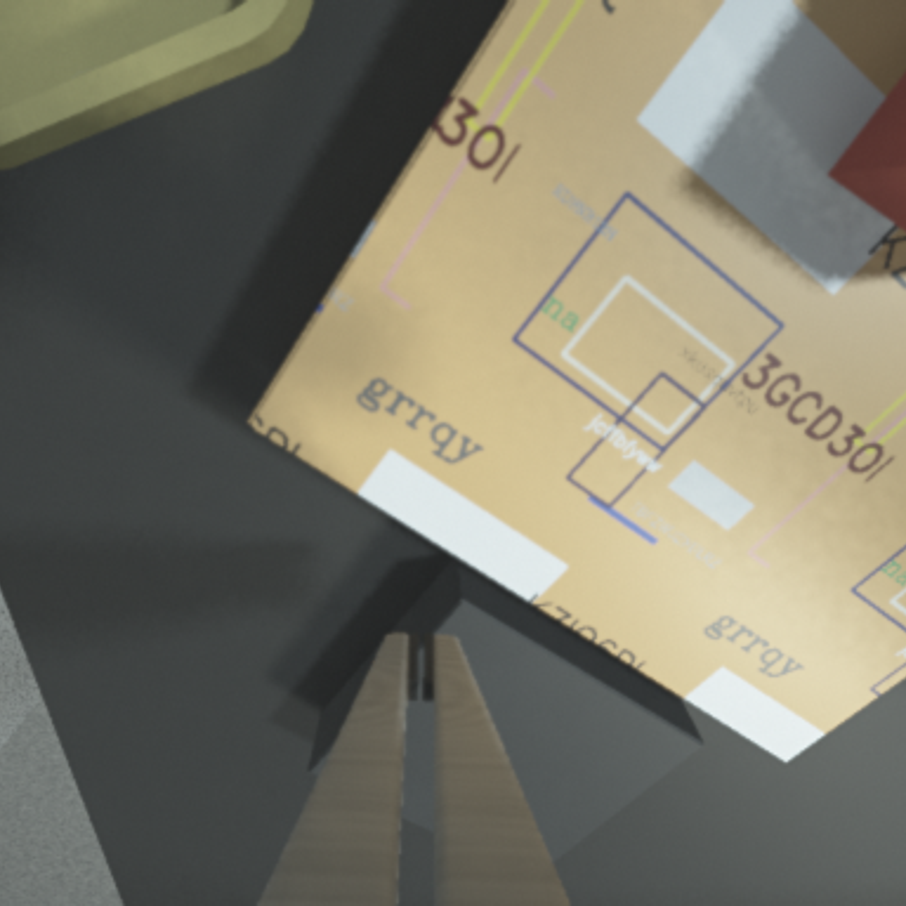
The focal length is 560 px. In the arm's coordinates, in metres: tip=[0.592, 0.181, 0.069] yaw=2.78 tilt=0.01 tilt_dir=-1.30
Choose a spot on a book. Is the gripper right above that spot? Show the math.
Book: at (680, 357)
Going straight down, the gripper lands at: (424, 530)
Error right in the picture ≈ 0.051 m
Error up in the picture ≈ 0.062 m
Picture right, in the arm's axes = (cos(yaw), sin(yaw)) = (cos(2.78), sin(2.78)) = (-0.935, 0.354)
Picture up, in the arm's axes = (-sin(yaw), cos(yaw)) = (-0.354, -0.935)
Move = error right × picture right + error up × picture up = 0.051 × (-0.935, 0.354) + 0.062 × (-0.354, -0.935) = (-0.070, -0.040) m
New position = tip + move = (0.592, 0.181) + (-0.070, -0.040) = (0.522, 0.141) m
Distance to move = √((-0.070)² + (-0.040)²) = 0.081 m
Lined up (within 0.02 m)? 0.081 ≥ 0.02, so no
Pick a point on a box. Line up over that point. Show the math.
Box: at (539, 704)
Going straight down, the gripper lands at: (424, 530)
Error right in the picture ≈ 0.035 m
Error up in the picture ≈ -0.044 m
Picture right, in the arm's axes = (cos(yaw), sin(yaw)) = (cos(2.78), sin(2.78)) = (-0.935, 0.354)
Picture up, in the arm's axes = (-sin(yaw), cos(yaw)) = (-0.354, -0.935)
Move = error right × picture right + error up × picture up = 0.035 × (-0.935, 0.354) + (-0.044) × (-0.354, -0.935) = (-0.017, 0.054) m
New position = tip + move = (0.592, 0.181) + (-0.017, 0.054) = (0.575, 0.235) m
Distance to move = √((-0.017)² + 0.054²) = 0.057 m
Lined up before the move (within 0.02 m)? 0.057 ≥ 0.02, so no
